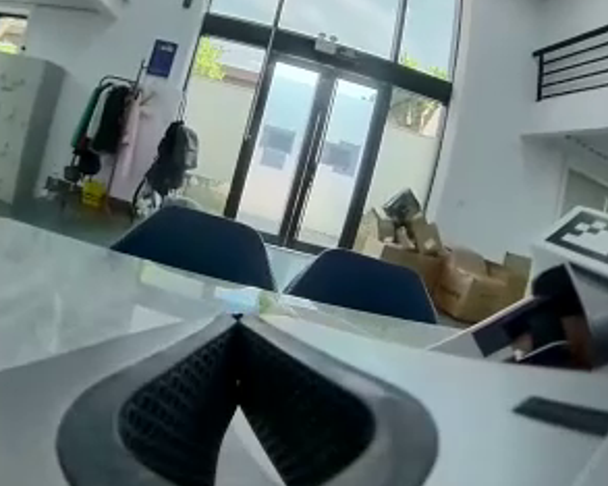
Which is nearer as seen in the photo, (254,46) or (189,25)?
(189,25)

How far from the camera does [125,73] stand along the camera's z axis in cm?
293.3

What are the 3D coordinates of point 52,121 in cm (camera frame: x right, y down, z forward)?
(-308.4, -138.4, 287.0)

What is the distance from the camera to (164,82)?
9.767 ft

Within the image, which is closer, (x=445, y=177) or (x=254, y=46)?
(x=254, y=46)

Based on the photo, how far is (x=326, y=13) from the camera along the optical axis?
3.468 m

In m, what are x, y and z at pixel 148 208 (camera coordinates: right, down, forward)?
(-1.636, -0.315, 3.047)

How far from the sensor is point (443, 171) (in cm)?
410.5

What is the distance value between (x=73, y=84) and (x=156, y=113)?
1271mm

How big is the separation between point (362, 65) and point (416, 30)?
3.507 feet

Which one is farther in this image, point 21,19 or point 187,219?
point 21,19

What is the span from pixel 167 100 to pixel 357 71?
8.116 feet

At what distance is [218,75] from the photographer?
3.391m

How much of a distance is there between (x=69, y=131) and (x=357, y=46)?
394.0 centimetres

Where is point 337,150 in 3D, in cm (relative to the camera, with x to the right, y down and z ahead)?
(45.3, -116.7, 396.2)

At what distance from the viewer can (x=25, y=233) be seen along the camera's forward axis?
481 mm

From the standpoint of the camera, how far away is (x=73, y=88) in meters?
2.823

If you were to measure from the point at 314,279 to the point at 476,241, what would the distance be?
13.950 ft

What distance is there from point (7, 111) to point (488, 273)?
19.403 feet

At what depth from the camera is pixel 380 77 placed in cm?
378.9

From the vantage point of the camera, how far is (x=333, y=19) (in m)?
3.507
